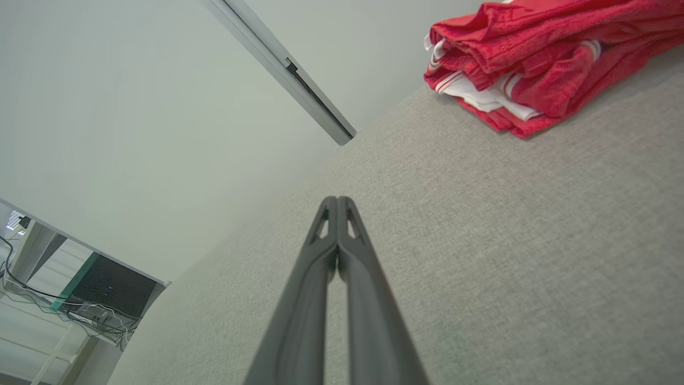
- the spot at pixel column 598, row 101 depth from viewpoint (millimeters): 178
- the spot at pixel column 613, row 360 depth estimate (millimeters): 105
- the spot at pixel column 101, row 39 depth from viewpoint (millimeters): 576
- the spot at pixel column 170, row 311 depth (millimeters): 478
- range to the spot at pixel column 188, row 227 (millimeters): 925
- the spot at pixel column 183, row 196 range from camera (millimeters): 841
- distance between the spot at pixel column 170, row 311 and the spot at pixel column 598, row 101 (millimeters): 651
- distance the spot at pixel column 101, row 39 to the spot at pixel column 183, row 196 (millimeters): 454
